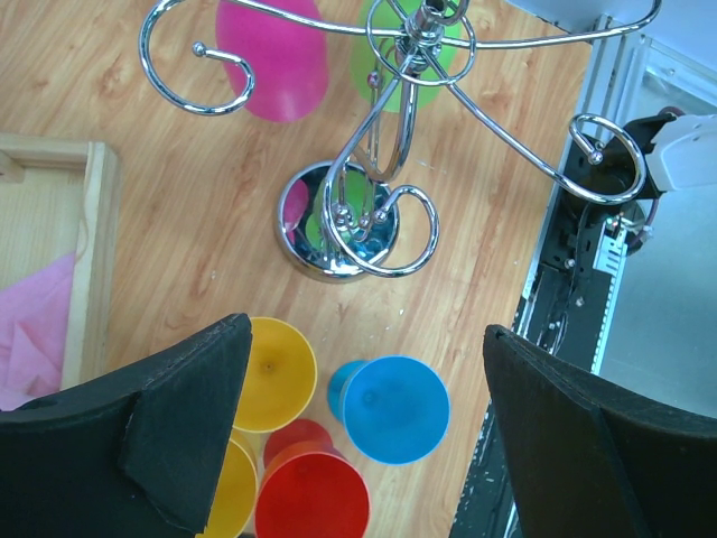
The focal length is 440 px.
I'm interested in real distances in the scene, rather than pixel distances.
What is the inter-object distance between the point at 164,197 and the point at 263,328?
0.239 meters

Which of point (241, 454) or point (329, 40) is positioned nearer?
point (241, 454)

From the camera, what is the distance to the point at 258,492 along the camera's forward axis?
0.308m

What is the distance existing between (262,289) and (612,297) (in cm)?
44.9

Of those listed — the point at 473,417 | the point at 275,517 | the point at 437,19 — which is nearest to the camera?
the point at 437,19

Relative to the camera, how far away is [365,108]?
55.9cm

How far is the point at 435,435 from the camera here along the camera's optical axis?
1.133 ft

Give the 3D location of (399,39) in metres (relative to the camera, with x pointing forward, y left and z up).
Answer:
(0.215, -0.017, 0.115)

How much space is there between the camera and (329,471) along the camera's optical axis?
1.159 ft

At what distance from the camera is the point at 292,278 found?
50.4 cm

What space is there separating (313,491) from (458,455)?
214 millimetres

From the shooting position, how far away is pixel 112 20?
0.516 meters

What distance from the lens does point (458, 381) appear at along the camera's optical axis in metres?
0.519

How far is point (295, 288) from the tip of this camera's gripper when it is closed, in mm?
362

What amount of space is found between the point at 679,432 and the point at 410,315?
46.4 centimetres

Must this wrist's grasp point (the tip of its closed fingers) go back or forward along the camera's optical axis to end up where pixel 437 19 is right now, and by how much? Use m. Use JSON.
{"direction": "forward", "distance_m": 0.050}

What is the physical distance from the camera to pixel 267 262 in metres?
0.501

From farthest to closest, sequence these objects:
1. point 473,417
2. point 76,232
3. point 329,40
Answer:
point 329,40
point 473,417
point 76,232

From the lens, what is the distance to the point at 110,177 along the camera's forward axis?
453 millimetres

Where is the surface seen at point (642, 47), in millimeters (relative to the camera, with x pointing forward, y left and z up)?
(663, -425, 346)

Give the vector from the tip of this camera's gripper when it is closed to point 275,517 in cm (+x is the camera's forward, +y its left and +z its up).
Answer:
(17.4, 6.7, -16.3)

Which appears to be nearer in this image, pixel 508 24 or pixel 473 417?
pixel 473 417

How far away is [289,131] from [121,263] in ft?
0.803

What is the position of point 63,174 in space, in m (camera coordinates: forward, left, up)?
(0.467, 0.327, 0.107)

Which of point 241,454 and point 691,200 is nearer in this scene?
point 241,454

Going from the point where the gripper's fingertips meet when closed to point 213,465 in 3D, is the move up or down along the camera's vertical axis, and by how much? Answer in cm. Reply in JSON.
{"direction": "down", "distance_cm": 3.3}

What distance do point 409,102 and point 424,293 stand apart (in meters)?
0.319
